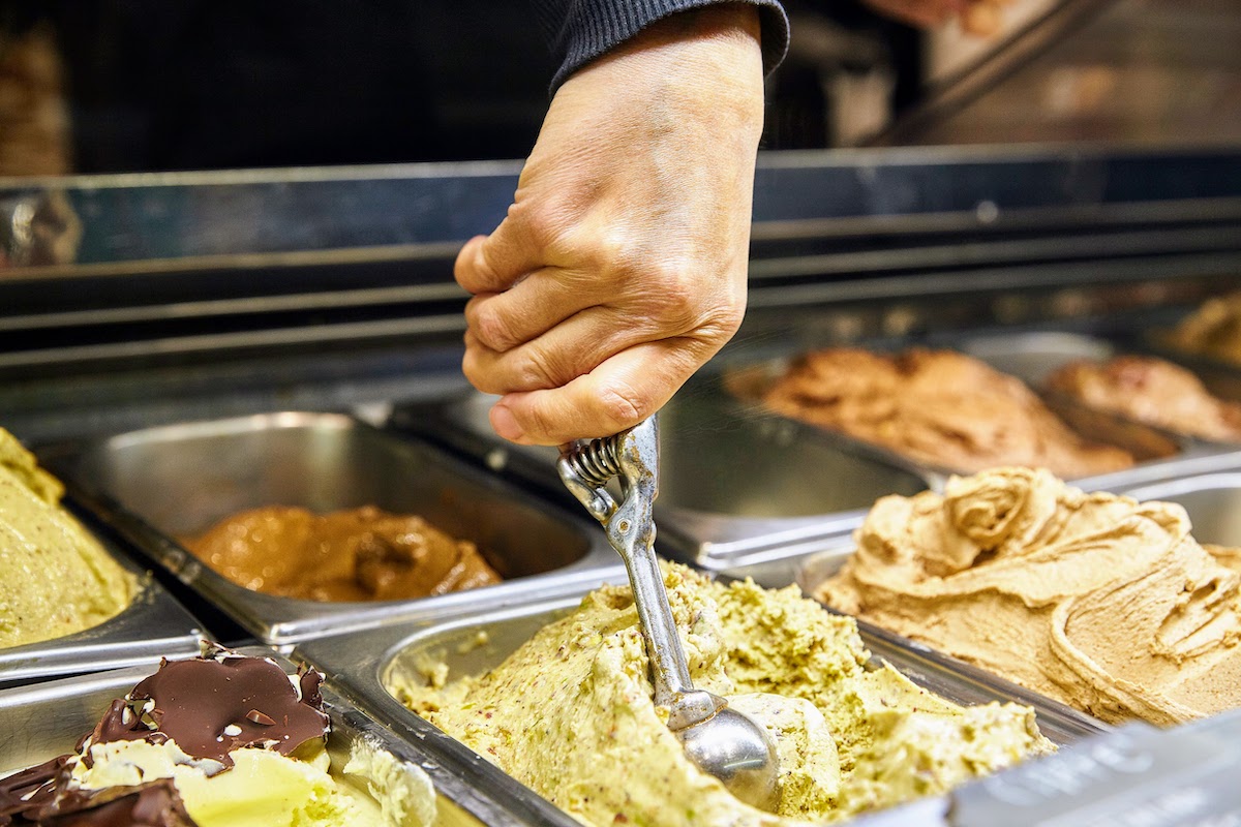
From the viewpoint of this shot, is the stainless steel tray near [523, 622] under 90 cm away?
Yes

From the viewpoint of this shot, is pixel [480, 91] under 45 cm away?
No

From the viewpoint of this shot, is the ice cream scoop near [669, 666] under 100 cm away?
Yes

